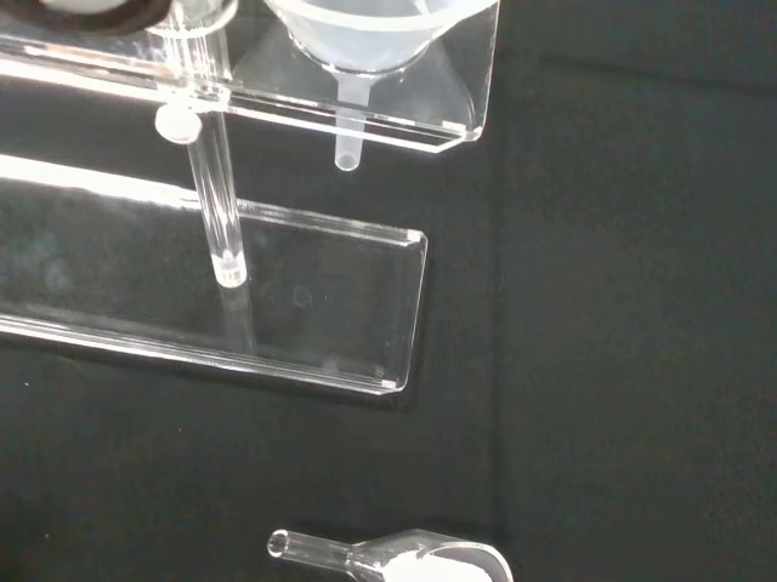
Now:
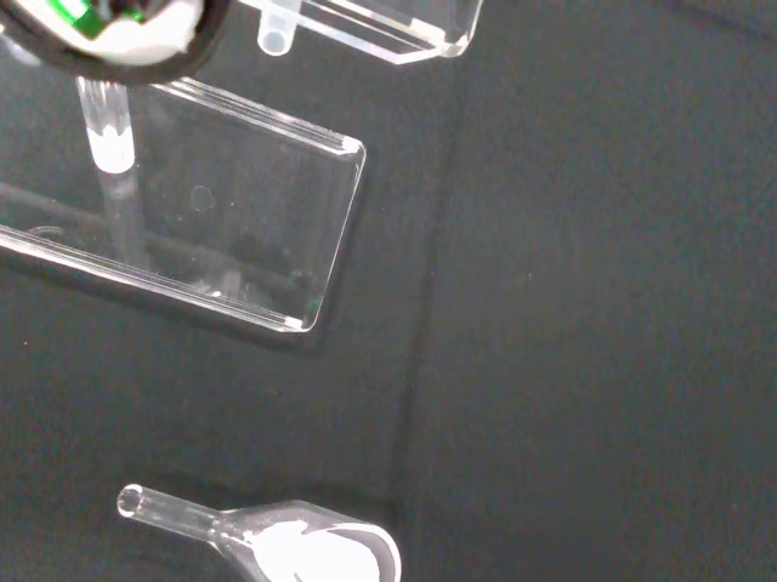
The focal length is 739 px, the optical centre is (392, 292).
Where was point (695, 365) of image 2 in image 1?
[752, 377]
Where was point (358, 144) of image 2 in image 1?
[420, 234]
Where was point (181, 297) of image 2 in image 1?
[295, 377]
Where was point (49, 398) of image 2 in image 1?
[204, 469]
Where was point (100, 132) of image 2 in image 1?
[221, 257]
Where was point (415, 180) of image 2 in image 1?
[472, 255]
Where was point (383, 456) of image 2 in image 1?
[482, 488]
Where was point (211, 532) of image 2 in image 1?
[347, 563]
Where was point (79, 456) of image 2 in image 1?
[233, 513]
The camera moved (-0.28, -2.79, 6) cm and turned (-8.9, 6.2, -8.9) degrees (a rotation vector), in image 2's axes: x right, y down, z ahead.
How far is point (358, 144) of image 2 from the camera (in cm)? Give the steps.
Same point in image 1: (420, 234)
Lens distortion: small
Without the rotation = (420, 234) rotated by (8.9, -6.2, 8.9) degrees = (358, 115)
Parallax in y = 115 − 144 = -29 px
Pixels from centre = 115 − 292 = -177 px
Depth = (focal length × move down − pixels from centre × move ahead) ÷ parallax = (739 × (-2.79) − (-177) × 6) ÷ (-29) = (-2061.81 − (-1062)) ÷ (-29) = -999.81 ÷ (-29) = 34.5 cm
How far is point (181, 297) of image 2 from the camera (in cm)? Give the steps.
Same point in image 1: (295, 377)
Lens distortion: small
Without the rotation = (295, 377) rotated by (8.9, -6.2, 8.9) degrees = (210, 240)
Parallax in y = 240 − 297 = -57 px
Pixels from centre = 240 − 292 = -52 px
Depth = (focal length × move down − pixels from centre × move ahead) ÷ parallax = (739 × (-2.79) − (-52) × 6) ÷ (-57) = (-2061.81 − (-312)) ÷ (-57) = -1749.81 ÷ (-57) = 30.7 cm
